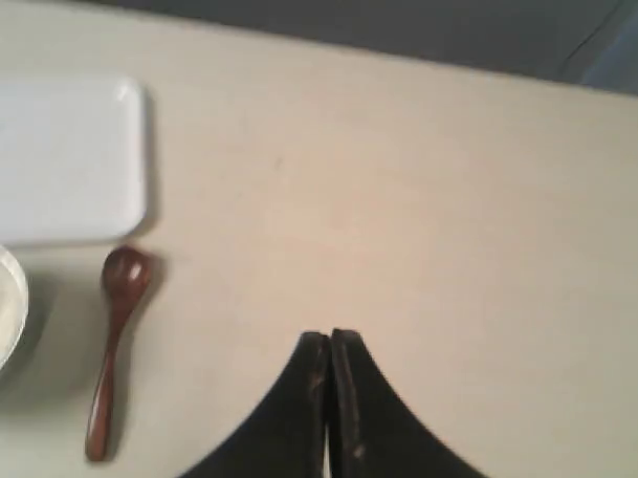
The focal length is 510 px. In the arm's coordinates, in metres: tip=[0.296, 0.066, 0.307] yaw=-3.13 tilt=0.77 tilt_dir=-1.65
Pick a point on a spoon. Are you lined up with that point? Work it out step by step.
Spoon: pixel (127, 269)
Going straight down, the gripper lands at: (288, 429)
Error right in the picture ~ -0.142 m
Error up in the picture ~ 0.124 m
Picture right, in the arm's axes = (cos(yaw), sin(yaw)) = (cos(-3.13), sin(-3.13)) = (-1.000, -0.012)
Picture up, in the arm's axes = (-sin(yaw), cos(yaw)) = (0.012, -1.000)
Move = error right * picture right + error up * picture up = -0.142 * (-1.000, -0.012) + 0.124 * (0.012, -1.000) = (0.143, -0.122) m
Goal = tip + move = (0.296, 0.066) + (0.143, -0.122) = (0.439, -0.056) m
Length of the move = sqrt(0.143**2 + (-0.122)**2) = 0.188 m
Lined up (within 0.02 m)? 0.188 >= 0.02, so no
